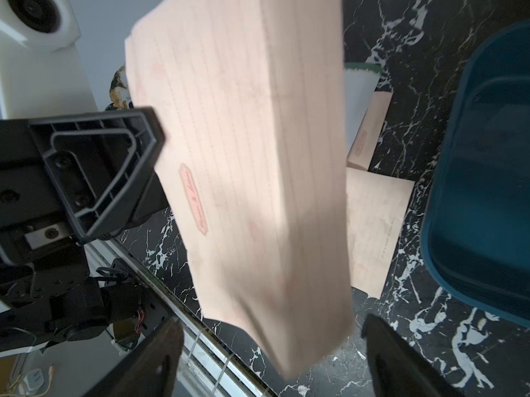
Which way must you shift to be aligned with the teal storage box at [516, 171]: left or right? right
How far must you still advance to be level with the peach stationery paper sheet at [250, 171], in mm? 14 millimeters
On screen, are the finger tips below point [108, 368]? no
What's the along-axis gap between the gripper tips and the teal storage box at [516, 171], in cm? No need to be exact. 16 centimeters
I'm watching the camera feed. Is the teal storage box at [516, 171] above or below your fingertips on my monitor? above
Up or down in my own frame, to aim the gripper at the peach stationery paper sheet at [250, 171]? up
